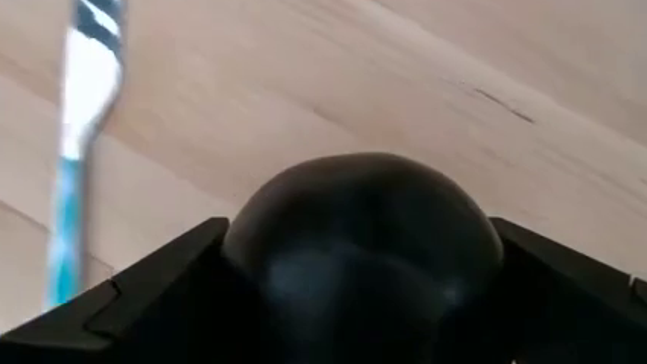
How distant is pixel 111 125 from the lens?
0.190m

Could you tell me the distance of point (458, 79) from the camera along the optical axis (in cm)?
17.9

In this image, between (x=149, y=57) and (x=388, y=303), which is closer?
(x=388, y=303)

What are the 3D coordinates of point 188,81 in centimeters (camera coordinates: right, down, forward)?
(-5.2, -3.9, 18.6)

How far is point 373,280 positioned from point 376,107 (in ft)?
0.385

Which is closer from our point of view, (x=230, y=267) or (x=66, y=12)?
(x=230, y=267)

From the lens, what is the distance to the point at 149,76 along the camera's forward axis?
0.187 m

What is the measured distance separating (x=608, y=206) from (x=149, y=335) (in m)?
0.169

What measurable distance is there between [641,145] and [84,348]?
18.8cm

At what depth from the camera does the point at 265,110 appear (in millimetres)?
185

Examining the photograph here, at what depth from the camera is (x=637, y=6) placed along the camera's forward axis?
0.565ft

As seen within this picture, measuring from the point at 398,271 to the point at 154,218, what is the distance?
0.465 ft

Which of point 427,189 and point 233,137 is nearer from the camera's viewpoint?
point 427,189

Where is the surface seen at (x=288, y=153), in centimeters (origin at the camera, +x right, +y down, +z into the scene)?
(-1.3, -1.1, 18.6)

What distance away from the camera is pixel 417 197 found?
3.19 inches

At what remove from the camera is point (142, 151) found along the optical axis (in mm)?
190

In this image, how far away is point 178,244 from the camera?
0.090 metres

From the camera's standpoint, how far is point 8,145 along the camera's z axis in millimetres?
194

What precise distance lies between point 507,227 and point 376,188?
0.111 ft

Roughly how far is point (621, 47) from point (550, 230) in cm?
7.0

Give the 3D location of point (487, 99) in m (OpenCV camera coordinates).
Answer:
(0.060, -0.030, 0.179)
